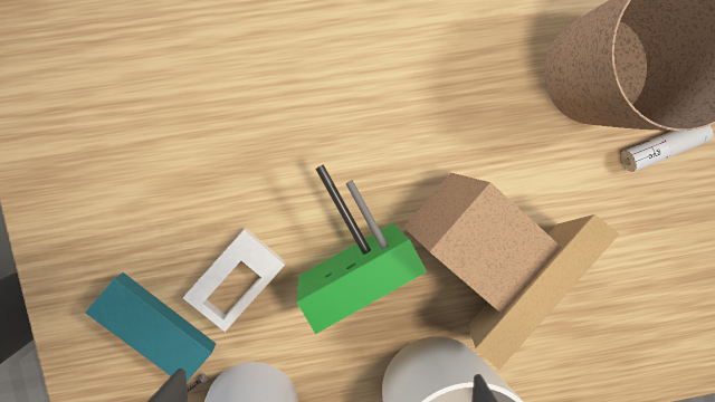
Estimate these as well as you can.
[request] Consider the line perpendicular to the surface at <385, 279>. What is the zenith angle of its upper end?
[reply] About 0°.
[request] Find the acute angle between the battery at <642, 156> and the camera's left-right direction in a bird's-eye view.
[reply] About 21°.
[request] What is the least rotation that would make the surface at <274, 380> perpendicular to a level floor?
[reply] About 0°.
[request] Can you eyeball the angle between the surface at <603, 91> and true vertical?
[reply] About 2°.
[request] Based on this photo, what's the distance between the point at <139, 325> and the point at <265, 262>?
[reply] About 0.099m.
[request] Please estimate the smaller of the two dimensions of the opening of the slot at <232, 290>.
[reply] About 0.020m.
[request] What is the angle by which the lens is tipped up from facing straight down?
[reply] About 9°.
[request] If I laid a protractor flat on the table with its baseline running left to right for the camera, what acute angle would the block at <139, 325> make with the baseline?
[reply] About 41°.
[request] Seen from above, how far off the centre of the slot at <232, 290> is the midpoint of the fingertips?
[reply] About 0.072m.
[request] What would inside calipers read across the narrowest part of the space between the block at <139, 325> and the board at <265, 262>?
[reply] About 0.015m.
